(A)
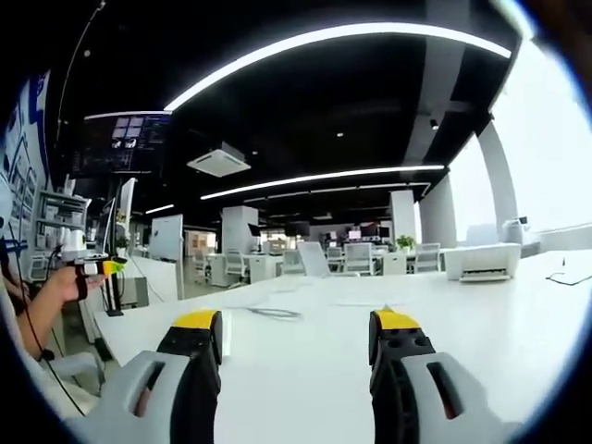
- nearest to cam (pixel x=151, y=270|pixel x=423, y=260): pixel x=151, y=270
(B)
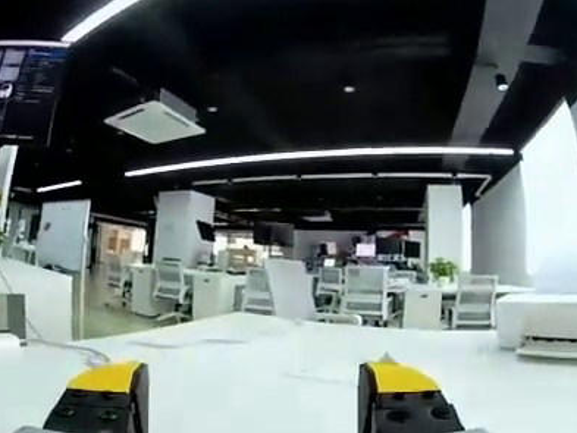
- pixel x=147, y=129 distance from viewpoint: 3.41 m
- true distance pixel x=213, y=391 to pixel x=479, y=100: 3.74 m
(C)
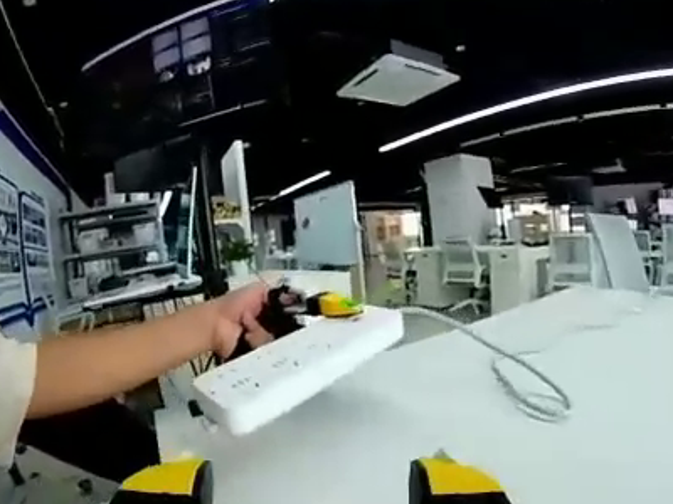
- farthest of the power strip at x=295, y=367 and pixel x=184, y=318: pixel x=184, y=318
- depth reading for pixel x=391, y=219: 5.77 m
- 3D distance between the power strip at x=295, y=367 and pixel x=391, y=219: 5.61 m
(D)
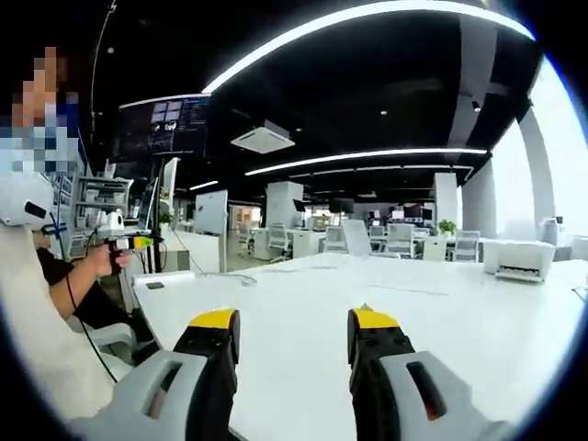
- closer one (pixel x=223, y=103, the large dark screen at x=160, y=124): the large dark screen at x=160, y=124
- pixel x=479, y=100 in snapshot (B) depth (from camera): 2.88 m
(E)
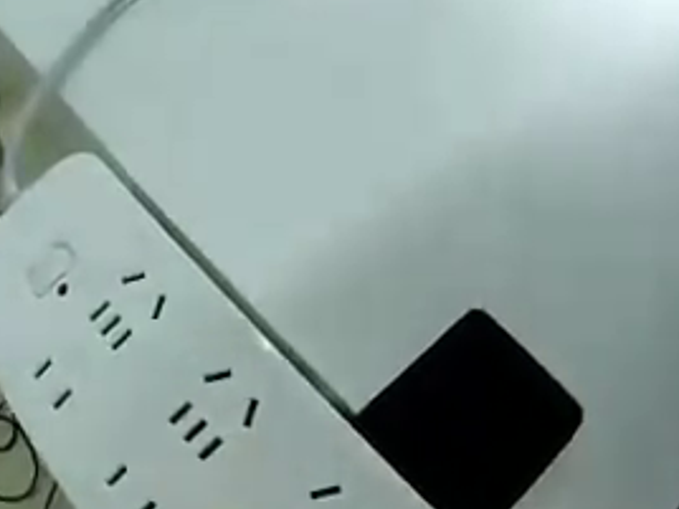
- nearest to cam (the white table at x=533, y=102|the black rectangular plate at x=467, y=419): the black rectangular plate
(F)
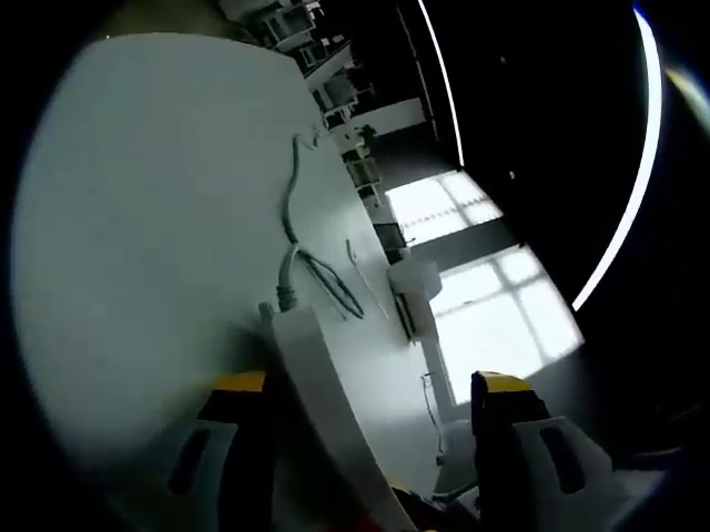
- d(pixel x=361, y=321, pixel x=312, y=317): 0.29 m
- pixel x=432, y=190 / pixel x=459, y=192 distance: 0.56 m
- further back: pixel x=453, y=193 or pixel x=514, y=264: pixel x=453, y=193
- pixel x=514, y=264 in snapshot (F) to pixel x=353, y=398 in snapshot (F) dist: 3.40 m
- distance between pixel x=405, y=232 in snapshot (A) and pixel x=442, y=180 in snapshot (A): 1.92 m
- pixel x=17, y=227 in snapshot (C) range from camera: 2.21 m
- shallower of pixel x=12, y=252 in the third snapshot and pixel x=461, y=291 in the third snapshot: pixel x=12, y=252 in the third snapshot
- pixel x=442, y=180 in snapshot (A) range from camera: 3.93 m
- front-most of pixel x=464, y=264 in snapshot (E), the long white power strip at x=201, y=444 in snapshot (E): the long white power strip at x=201, y=444 in snapshot (E)
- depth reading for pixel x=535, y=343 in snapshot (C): 0.52 m
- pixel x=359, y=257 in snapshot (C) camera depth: 2.41 m
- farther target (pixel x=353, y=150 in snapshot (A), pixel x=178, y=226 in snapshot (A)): pixel x=353, y=150 in snapshot (A)
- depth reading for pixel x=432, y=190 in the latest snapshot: 4.32 m
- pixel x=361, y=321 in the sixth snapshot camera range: 0.40 m
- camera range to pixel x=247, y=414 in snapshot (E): 0.13 m
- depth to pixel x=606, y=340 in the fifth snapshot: 0.16 m
